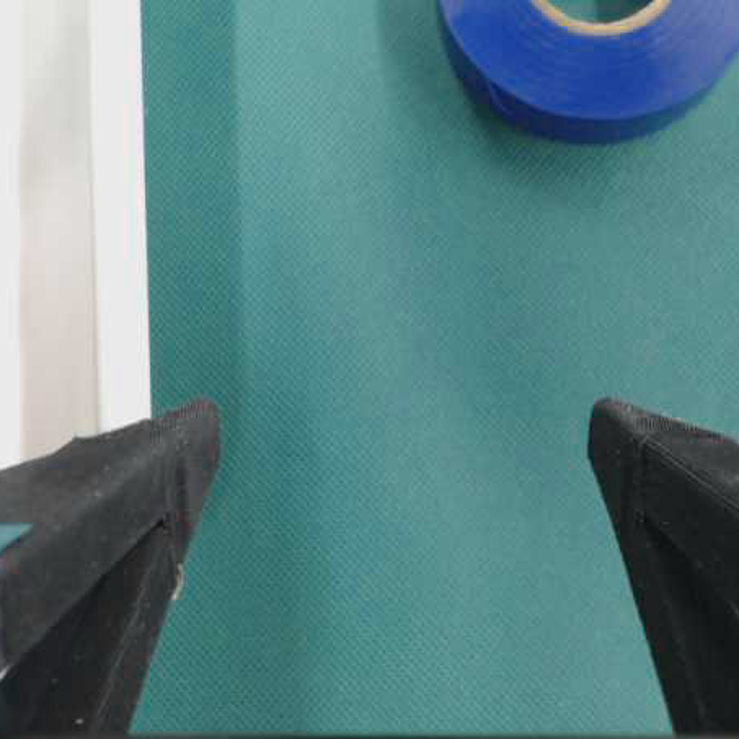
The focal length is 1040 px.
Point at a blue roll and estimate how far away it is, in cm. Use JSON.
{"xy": [571, 80], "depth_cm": 22.3}
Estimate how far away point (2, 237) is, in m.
0.242
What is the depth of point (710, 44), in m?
0.223
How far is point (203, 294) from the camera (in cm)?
24.0
